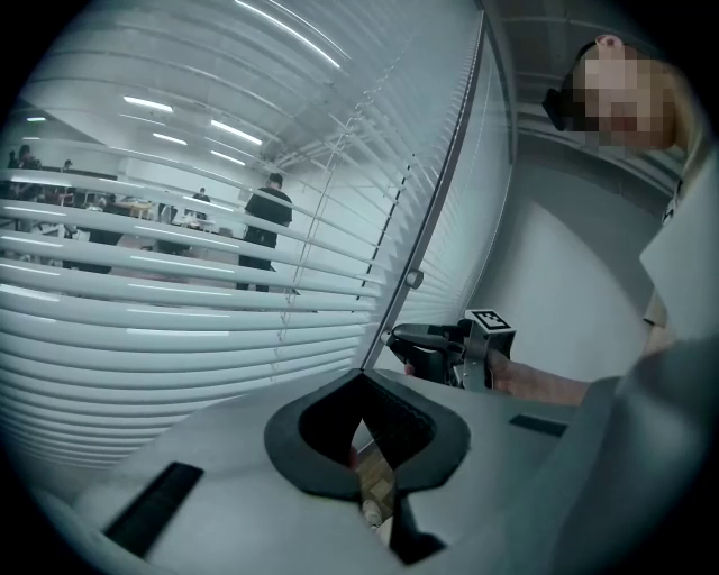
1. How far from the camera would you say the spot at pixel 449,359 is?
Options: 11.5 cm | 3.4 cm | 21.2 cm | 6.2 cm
21.2 cm
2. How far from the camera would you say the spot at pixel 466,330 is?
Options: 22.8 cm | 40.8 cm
22.8 cm
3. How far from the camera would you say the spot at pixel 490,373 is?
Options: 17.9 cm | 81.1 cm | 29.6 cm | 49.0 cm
17.9 cm
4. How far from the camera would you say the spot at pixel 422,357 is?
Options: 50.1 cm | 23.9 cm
23.9 cm
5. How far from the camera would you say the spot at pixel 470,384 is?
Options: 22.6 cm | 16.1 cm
16.1 cm
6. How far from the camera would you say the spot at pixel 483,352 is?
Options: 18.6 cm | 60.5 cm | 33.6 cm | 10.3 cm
18.6 cm
